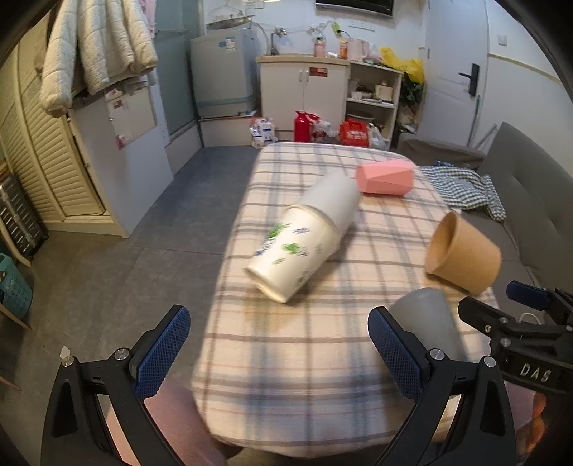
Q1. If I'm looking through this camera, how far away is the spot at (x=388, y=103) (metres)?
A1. approx. 1.490 m

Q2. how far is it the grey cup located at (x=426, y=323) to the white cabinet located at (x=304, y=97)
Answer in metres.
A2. approx. 1.890 m

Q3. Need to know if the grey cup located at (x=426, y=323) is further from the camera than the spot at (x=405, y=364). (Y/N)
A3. Y

